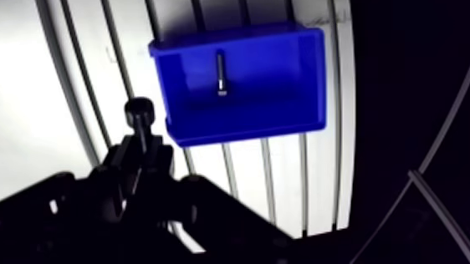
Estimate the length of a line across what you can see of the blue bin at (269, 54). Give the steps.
Physical size ≈ 16.9 cm
Edges: (162, 94), (325, 72)
Apparent size = sqrt((325 - 162)^2 + (94 - 72)^2) = 164 px
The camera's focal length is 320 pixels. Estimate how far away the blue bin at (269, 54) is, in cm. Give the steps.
Distance from the camera = focal length * physical size / apparent size = 320 * 16.9 / 164 = 33.0 cm
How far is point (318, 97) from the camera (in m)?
0.300
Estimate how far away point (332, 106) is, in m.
0.376
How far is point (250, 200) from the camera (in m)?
0.439
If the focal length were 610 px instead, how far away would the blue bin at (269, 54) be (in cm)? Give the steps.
Distance from the camera = focal length * physical size / apparent size = 610 * 16.9 / 164 = 62.9 cm
